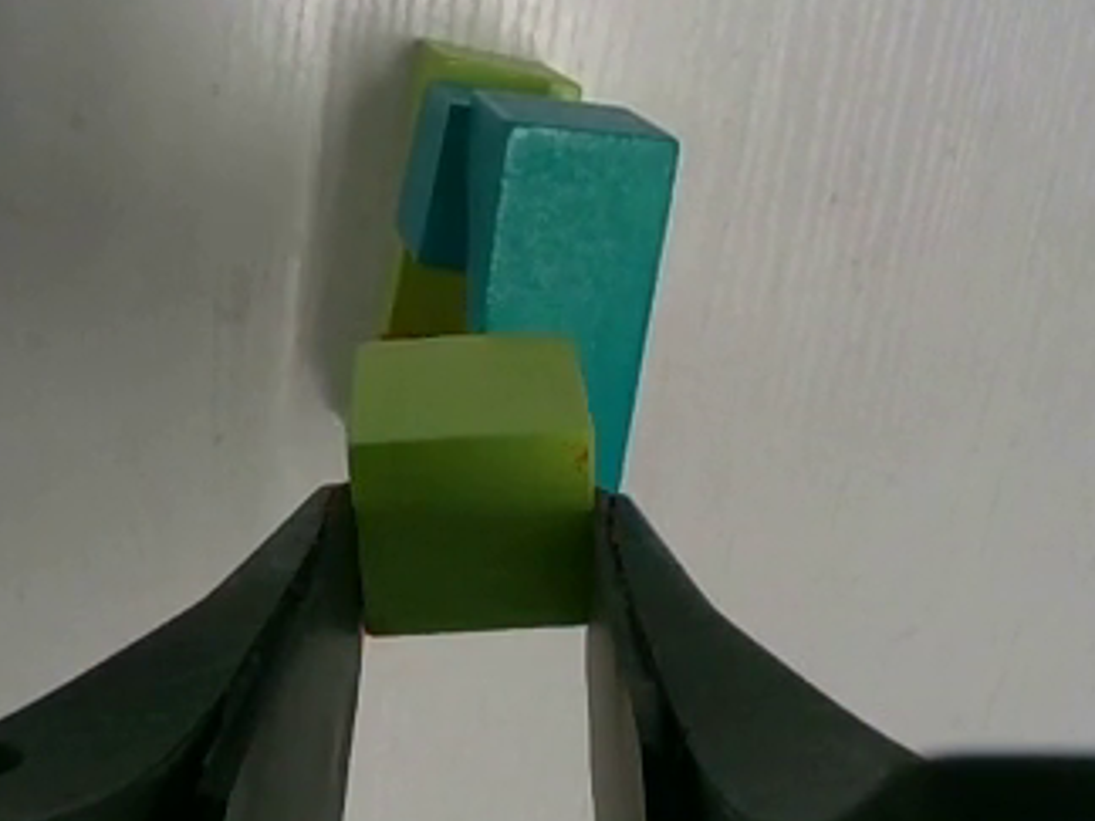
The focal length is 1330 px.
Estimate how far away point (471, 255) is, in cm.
18.8
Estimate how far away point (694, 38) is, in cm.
25.0
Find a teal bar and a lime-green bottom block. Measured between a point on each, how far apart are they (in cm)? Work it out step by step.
Teal bar: pixel (569, 180), depth ≈ 17.8 cm
Lime-green bottom block: pixel (471, 427), depth ≈ 14.1 cm
Gap across the image ≈ 3.4 cm
Depth gap = 17.8 − 14.1 = 3.7 cm
Distance = √(gap across the image² + depth gap²) = √(3.4² + 3.7²) = 5.0 cm
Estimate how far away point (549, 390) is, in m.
0.15
